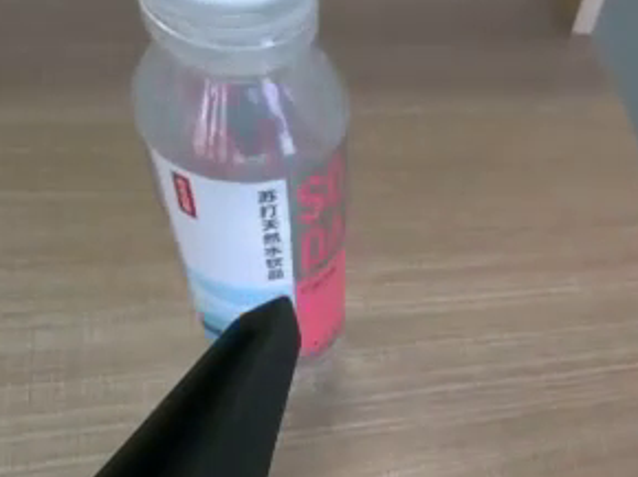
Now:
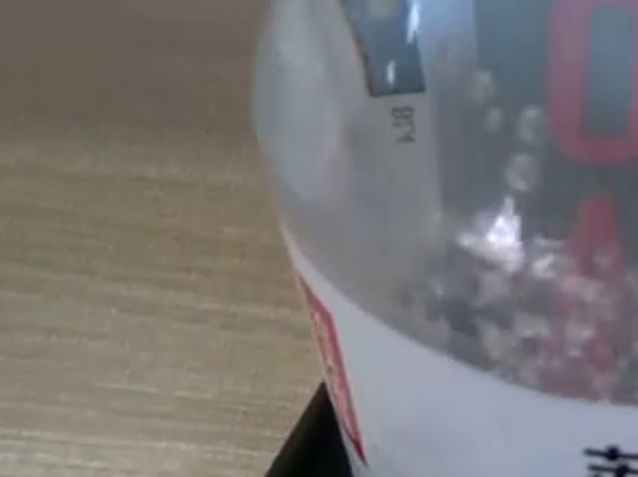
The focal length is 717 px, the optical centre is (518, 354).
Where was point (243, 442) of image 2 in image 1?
[3, 266]
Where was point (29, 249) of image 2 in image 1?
out of view
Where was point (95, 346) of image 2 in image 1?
out of view
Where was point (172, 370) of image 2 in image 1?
out of view
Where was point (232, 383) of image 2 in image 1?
out of view
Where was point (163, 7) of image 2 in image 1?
out of view
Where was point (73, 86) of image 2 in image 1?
out of view
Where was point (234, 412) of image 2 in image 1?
out of view
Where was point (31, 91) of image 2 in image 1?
out of view
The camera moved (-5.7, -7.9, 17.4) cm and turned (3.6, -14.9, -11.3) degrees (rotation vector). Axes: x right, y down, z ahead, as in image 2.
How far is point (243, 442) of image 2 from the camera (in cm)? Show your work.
Same point in image 1: (3, 266)
Lens distortion: too large to triangulate
Estimated depth ≈ 19.9 cm
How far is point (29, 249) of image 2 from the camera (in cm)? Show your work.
Same point in image 1: out of view, so can't triangulate
Estimated depth ≈ 22.3 cm
